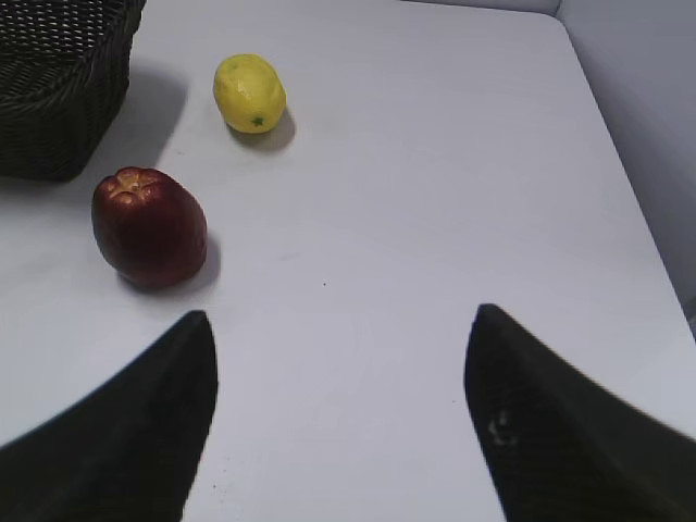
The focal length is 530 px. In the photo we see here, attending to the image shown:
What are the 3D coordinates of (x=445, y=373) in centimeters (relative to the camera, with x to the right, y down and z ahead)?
(6.3, 8.8, 35.6)

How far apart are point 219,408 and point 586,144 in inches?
15.36

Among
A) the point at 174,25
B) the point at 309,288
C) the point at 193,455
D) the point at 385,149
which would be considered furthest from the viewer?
the point at 174,25

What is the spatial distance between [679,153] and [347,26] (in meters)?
0.37

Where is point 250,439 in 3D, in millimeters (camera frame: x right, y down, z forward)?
(-61, 121, 326)

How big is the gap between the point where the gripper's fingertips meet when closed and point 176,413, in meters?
0.04

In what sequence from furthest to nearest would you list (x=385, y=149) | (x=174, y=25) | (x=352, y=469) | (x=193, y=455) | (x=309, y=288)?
(x=174, y=25)
(x=385, y=149)
(x=309, y=288)
(x=352, y=469)
(x=193, y=455)

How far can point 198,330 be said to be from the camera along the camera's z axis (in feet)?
0.34

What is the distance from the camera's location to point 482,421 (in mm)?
113

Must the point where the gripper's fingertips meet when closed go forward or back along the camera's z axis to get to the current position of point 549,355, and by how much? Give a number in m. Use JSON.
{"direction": "back", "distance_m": 0.024}

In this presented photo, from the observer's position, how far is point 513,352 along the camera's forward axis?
0.318ft

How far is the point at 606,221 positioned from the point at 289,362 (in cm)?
27.9

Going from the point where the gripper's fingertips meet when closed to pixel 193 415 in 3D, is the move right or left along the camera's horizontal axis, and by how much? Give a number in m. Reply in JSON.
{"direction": "left", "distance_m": 0.028}

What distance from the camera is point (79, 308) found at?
1.245ft

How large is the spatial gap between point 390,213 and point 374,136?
0.313ft

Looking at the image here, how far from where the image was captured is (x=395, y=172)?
1.542 ft

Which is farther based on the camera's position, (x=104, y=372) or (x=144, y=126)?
(x=144, y=126)

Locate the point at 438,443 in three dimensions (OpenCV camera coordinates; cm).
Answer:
(5.4, 12.4, 32.8)

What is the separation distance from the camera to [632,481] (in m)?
0.06

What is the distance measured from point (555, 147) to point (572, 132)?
0.097 ft

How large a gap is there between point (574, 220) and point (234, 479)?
32.1 cm

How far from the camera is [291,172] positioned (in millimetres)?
468

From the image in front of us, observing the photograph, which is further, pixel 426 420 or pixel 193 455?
pixel 426 420

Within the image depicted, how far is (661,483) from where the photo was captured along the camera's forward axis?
0.06 metres

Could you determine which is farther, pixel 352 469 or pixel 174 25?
pixel 174 25

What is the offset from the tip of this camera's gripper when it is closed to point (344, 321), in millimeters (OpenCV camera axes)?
(-3, 32, 257)

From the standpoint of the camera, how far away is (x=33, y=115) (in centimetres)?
37.9
